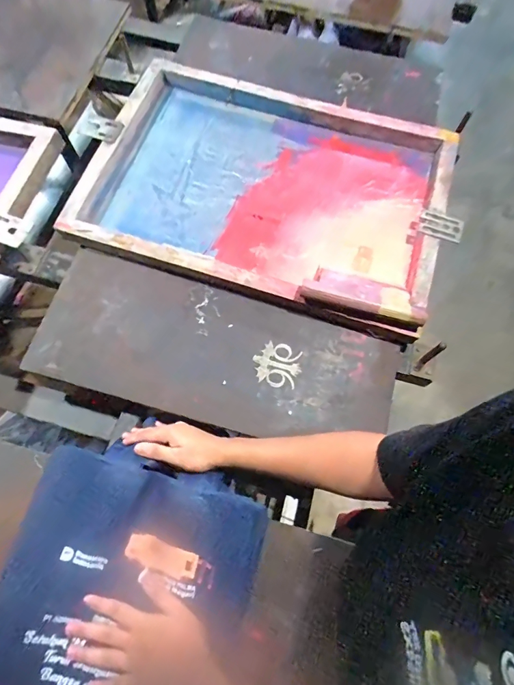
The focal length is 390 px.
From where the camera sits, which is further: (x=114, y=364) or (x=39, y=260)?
(x=39, y=260)

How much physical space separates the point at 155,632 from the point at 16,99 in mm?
1030

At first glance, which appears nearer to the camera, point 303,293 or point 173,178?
point 303,293

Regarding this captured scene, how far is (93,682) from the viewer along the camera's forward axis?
0.477m

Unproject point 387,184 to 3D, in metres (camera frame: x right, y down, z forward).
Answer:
(0.258, -0.314, 0.767)

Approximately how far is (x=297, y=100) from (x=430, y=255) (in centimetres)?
40.9

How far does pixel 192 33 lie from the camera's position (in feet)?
2.903

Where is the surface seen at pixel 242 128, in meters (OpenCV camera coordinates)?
(-0.029, -0.446, 0.805)

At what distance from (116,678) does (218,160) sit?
842mm

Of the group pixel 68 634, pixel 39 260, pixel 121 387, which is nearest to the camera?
pixel 68 634

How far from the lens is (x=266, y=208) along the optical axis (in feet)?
2.485

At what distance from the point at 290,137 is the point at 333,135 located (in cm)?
9.1

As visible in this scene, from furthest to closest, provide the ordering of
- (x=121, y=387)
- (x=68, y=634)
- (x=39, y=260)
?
(x=39, y=260)
(x=121, y=387)
(x=68, y=634)

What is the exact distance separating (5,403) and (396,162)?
0.877 m

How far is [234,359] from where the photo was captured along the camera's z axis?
64.4cm

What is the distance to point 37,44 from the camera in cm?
95.2

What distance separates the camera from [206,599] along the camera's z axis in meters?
0.500

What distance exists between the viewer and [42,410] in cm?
69.9

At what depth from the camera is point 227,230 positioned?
2.460 feet

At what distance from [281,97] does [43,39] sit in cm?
65.4

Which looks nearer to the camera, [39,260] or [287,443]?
[287,443]

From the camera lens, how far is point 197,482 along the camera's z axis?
543mm

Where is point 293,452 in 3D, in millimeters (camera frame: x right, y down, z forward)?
(49, 147, 515)
